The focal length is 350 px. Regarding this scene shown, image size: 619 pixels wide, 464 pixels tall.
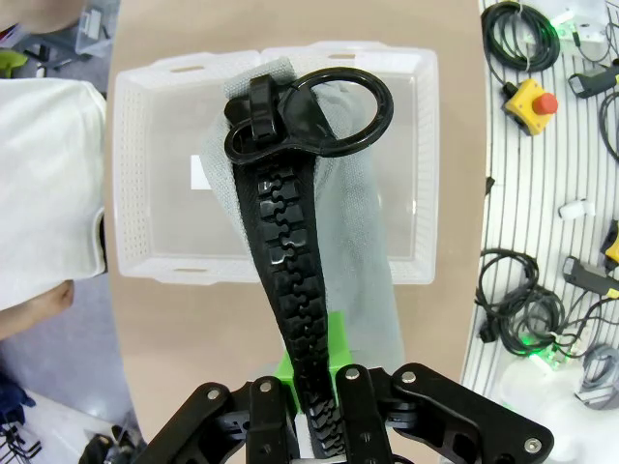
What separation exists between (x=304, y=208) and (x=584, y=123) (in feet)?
2.383

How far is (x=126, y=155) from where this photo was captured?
441 mm

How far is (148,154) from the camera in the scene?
1.600 ft

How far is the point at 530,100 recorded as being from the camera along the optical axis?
1.601 feet

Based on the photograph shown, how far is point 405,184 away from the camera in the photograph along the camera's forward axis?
46.4 centimetres

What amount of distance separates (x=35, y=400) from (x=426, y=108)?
2.839m

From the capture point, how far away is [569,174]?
0.552 metres

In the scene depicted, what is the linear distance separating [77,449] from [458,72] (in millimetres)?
2879

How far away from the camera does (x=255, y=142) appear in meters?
0.106

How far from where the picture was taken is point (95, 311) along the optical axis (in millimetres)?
1510

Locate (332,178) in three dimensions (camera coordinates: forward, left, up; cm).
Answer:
(16.6, -1.0, 2.8)

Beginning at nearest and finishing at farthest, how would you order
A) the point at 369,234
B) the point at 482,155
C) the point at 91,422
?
the point at 369,234 → the point at 482,155 → the point at 91,422

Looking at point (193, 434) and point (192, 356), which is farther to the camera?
point (192, 356)

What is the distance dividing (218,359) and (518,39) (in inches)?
31.06

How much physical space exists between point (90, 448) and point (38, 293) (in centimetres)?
180.7

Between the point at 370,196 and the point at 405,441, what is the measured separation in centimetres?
54.0

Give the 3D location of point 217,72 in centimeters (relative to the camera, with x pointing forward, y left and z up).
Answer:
(42.6, 12.6, 22.3)

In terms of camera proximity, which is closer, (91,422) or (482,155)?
(482,155)

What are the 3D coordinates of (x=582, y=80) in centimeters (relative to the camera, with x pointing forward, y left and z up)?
(47.6, -51.9, 30.0)

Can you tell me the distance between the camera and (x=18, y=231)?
1.367 feet

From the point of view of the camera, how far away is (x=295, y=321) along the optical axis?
114mm

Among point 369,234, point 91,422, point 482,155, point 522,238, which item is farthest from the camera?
point 91,422

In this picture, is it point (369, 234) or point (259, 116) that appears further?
point (369, 234)
